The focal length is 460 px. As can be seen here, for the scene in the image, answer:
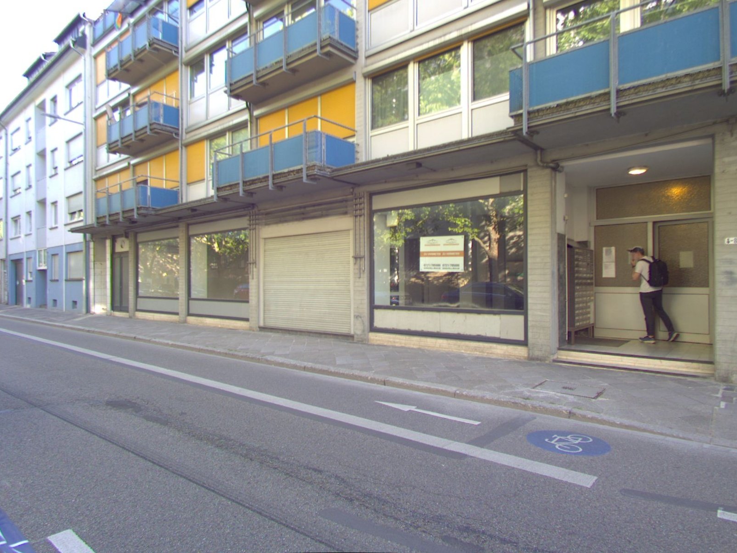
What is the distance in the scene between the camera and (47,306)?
24783mm

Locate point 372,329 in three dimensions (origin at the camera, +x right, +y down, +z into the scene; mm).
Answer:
(80, 1153, 10371)

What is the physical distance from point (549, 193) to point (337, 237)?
502 centimetres

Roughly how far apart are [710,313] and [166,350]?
1140cm

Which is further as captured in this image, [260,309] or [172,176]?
[172,176]

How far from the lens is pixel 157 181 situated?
16813mm

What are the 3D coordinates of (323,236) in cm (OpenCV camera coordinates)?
(-115, -97, 1143)

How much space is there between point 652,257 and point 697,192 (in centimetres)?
142

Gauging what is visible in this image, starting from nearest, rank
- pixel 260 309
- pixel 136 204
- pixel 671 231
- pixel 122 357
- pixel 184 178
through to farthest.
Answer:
pixel 671 231 → pixel 122 357 → pixel 260 309 → pixel 136 204 → pixel 184 178

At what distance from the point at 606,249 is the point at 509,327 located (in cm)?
295

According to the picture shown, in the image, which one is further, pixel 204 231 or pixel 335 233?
pixel 204 231

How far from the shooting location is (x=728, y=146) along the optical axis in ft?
21.2

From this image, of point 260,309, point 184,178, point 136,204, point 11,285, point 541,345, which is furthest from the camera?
point 11,285

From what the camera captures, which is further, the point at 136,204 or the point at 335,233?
the point at 136,204

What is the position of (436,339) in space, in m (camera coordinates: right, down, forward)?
(1.37, 1.23, 9.37)

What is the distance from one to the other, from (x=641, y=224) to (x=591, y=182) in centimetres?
123

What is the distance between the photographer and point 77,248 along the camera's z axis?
21.8m

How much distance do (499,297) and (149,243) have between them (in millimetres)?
13206

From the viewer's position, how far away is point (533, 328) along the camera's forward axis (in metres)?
8.07

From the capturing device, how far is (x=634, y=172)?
8843mm

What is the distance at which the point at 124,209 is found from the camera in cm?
1533

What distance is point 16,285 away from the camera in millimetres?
29815

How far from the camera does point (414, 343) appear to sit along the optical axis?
9653 millimetres
